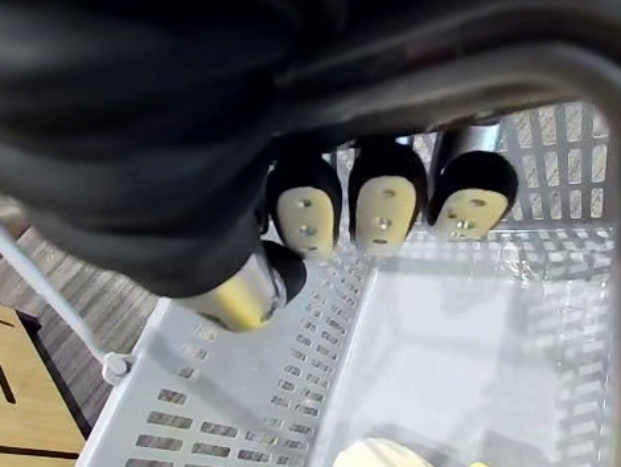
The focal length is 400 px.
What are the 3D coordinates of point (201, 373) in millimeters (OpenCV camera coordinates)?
(-65, 84, 232)

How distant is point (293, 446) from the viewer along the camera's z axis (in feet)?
1.011

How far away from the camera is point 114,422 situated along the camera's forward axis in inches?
7.62

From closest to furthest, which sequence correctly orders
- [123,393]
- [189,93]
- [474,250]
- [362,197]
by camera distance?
[189,93] → [362,197] → [123,393] → [474,250]

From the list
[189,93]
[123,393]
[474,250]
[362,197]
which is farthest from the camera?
[474,250]

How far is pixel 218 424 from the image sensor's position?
24.6cm

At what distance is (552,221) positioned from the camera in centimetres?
28.3

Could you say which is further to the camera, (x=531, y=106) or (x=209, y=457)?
(x=209, y=457)

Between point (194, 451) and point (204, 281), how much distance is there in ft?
0.664

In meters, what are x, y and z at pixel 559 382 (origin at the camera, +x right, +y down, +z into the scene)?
(0.175, 0.105, 0.273)

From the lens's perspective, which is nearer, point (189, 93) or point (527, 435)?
point (189, 93)

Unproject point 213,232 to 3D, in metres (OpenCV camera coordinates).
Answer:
(-0.017, 0.000, 0.072)

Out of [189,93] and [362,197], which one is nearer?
[189,93]

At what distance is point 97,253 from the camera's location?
7.0cm

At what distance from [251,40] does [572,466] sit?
31.1cm

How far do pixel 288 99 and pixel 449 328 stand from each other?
305mm

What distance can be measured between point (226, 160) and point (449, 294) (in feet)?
1.037

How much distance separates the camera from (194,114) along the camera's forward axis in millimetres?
56

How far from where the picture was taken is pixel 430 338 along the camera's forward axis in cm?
33.3

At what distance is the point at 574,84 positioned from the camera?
0.051m

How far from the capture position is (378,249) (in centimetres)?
10.8

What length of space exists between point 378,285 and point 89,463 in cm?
26.7
